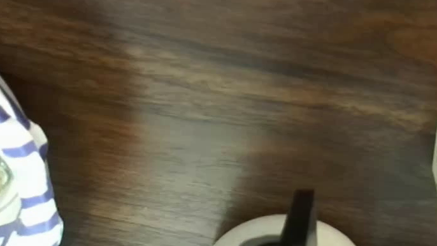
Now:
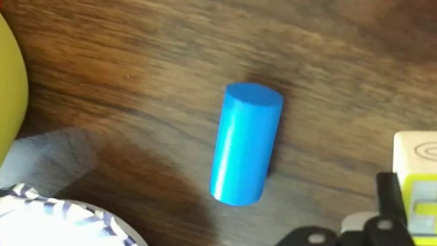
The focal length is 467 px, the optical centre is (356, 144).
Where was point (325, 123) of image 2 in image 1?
out of view
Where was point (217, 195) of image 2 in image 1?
out of view
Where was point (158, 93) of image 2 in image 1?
out of view
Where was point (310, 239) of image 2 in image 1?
on the gripper
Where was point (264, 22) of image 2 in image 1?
out of view
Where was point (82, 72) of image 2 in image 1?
out of view
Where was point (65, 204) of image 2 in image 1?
out of view
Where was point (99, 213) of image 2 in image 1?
out of view
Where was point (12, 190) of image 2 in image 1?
out of view
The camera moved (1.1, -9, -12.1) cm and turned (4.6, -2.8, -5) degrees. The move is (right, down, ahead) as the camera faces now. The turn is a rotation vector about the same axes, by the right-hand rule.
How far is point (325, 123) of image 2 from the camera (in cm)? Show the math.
Same point in image 1: out of view, so can't triangulate
Depth by eye ≈ 26.1 cm
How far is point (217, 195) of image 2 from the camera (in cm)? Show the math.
Same point in image 1: out of view, so can't triangulate
Depth by eye ≈ 25.4 cm
